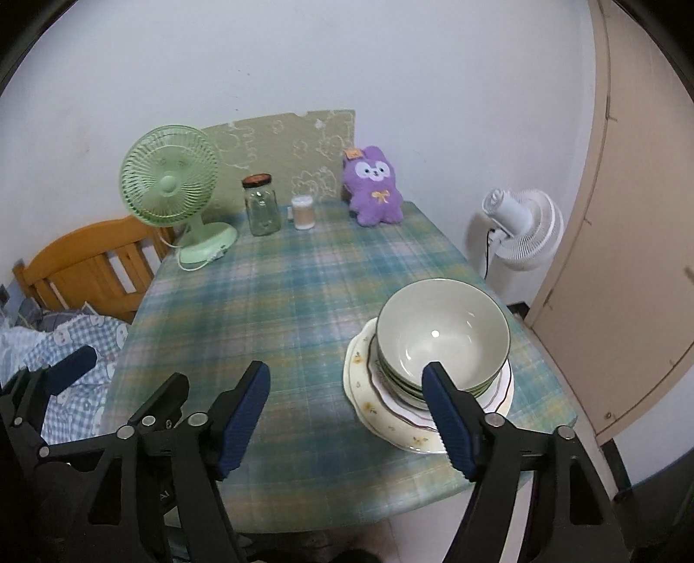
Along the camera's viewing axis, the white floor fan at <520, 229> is 27 inches out.
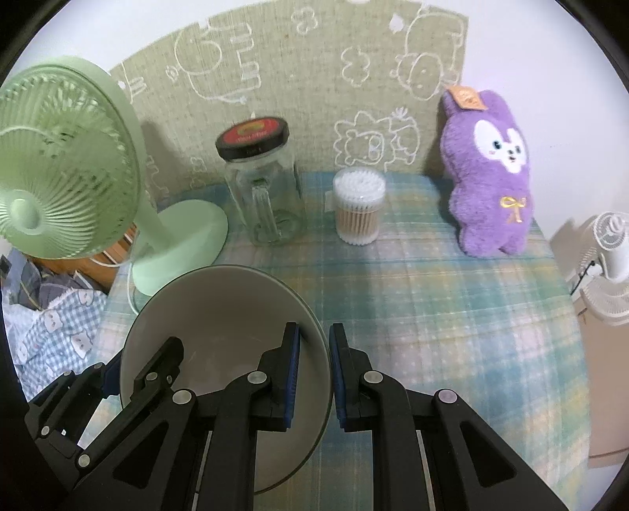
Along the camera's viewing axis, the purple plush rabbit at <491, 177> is 8 inches out.
